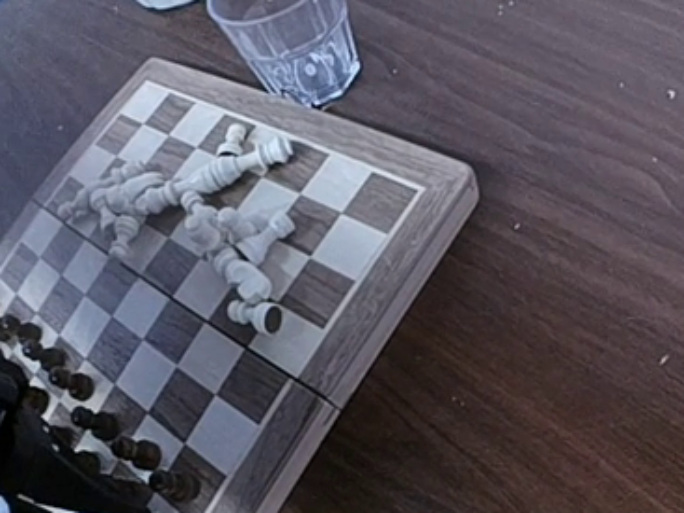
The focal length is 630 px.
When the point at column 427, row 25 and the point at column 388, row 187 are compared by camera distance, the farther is the point at column 427, row 25.
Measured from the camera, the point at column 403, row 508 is 28.3 cm away.
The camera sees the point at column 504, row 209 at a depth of 34.1 cm.
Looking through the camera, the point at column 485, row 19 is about 41.6 cm away.
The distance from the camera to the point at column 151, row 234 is 37.8 cm.
